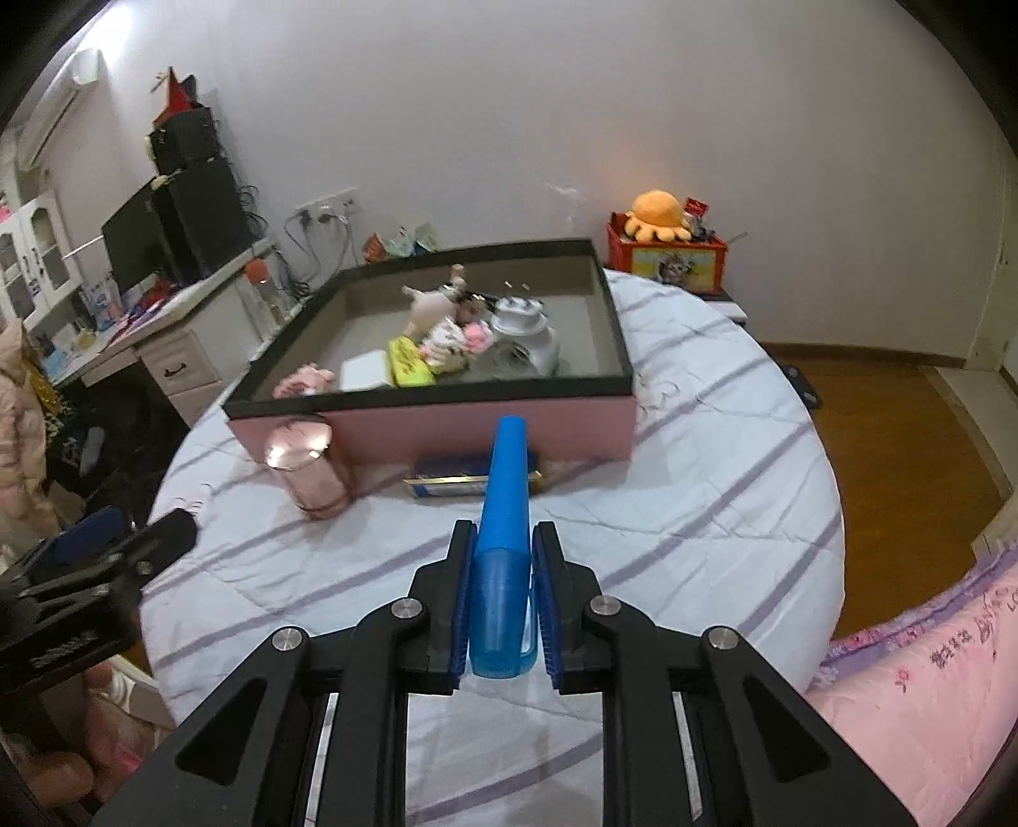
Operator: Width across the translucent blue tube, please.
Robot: 0.015 m
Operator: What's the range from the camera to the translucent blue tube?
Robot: 0.090 m
